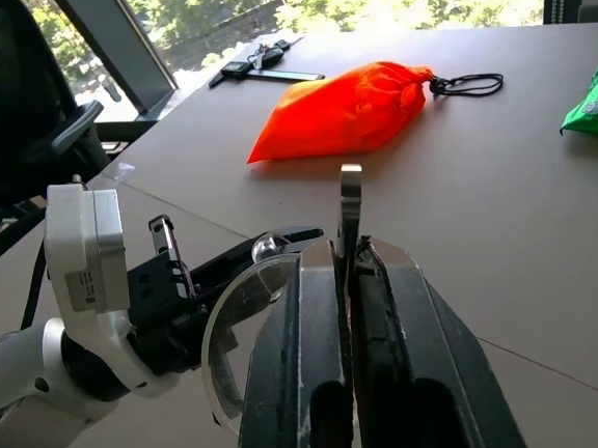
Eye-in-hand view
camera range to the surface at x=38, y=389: 19.4 cm.
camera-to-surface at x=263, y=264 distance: 17.0 cm.
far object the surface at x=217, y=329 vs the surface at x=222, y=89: The surface at x=222, y=89.
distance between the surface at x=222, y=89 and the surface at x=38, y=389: 63.2 cm.
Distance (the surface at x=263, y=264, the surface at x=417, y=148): 29.8 cm.
